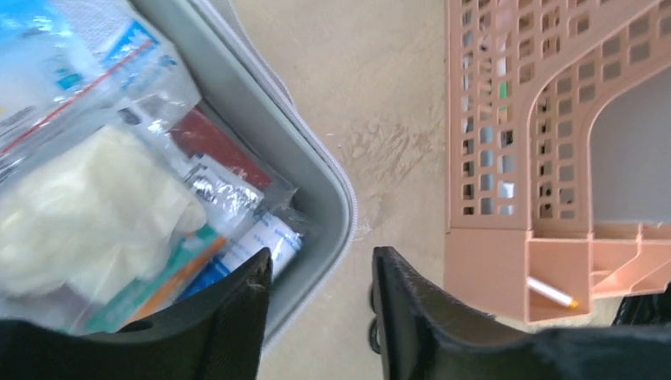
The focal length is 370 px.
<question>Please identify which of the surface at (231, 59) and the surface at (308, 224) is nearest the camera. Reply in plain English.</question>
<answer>The surface at (231, 59) is nearer.</answer>
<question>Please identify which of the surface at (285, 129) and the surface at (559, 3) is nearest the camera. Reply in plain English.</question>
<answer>The surface at (285, 129) is nearer.</answer>
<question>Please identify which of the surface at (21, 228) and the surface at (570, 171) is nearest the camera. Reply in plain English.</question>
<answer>The surface at (21, 228) is nearer.</answer>
